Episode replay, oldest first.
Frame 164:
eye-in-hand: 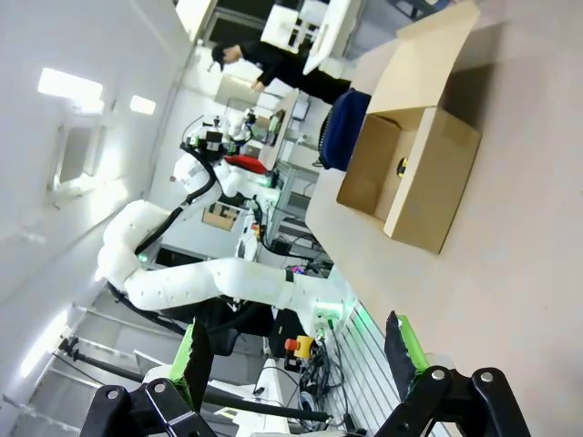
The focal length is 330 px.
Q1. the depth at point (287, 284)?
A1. 89.4 centimetres

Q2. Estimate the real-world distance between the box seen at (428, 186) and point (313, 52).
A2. 178.7 centimetres

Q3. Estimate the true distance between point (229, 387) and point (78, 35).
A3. 265.3 centimetres

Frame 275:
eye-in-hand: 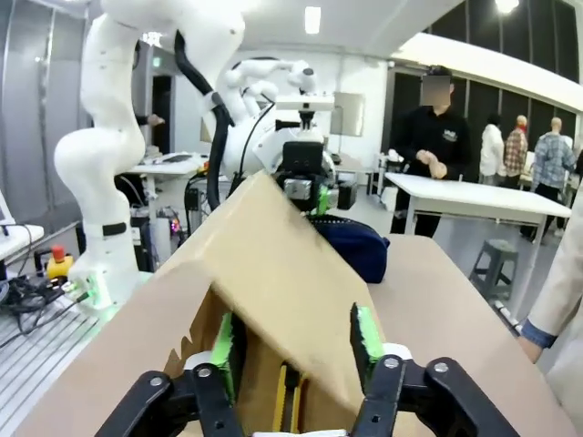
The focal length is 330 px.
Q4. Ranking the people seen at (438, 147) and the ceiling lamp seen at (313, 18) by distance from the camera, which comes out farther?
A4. the ceiling lamp

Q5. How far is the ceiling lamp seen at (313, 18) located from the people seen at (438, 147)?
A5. 292.4 centimetres

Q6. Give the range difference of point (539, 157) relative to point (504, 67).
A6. -183.5 centimetres

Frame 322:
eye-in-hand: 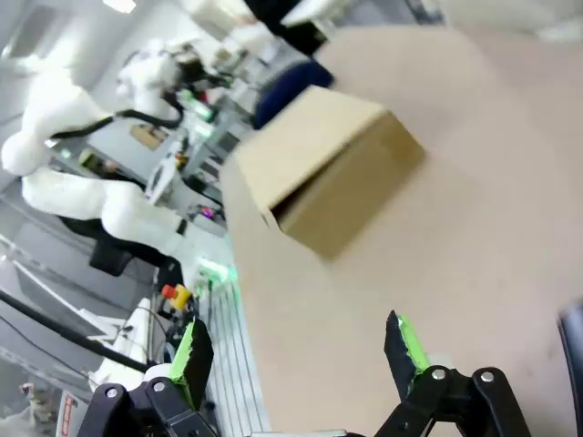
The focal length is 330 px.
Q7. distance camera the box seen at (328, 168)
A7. 36.1 centimetres

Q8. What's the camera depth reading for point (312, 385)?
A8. 33.7 centimetres

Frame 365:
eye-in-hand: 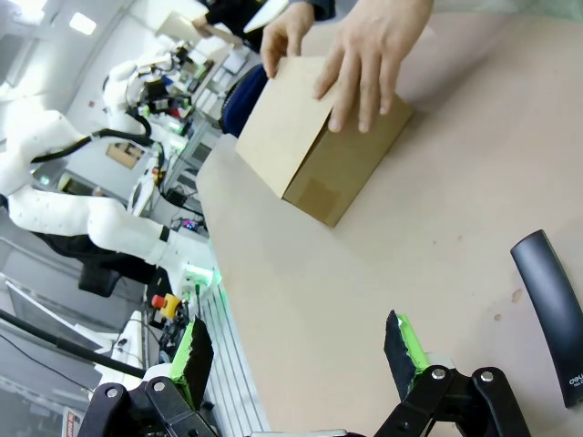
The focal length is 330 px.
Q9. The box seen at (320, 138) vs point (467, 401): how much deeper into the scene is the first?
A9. 27.5 centimetres

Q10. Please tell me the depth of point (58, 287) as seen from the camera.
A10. 315.3 centimetres

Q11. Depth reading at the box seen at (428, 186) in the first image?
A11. 40.5 centimetres

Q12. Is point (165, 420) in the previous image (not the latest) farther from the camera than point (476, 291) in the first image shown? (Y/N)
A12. N

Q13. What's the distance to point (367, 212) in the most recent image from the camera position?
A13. 38.3 centimetres

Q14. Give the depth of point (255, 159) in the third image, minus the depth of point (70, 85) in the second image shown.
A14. -241.1 centimetres

